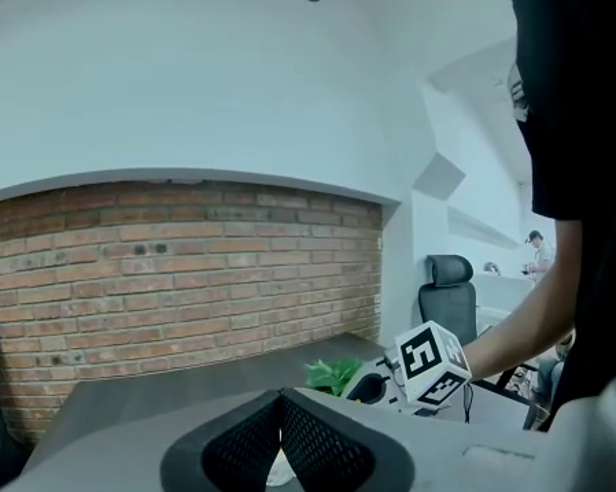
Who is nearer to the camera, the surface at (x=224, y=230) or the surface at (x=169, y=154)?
That would be the surface at (x=169, y=154).

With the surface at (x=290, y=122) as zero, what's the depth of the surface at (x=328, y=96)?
It's 110 millimeters farther away.

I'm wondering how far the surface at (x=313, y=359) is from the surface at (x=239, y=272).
It's about 444 millimeters.

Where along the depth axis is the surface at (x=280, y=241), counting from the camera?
831 millimeters, roughly.

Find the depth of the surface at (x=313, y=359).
Roughly 721 millimeters.

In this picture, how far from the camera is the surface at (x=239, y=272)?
I'd estimate 734 millimeters.

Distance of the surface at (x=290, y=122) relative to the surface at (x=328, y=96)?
approx 275 millimeters

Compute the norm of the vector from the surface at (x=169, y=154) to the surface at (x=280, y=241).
Straight line: 499 millimeters.

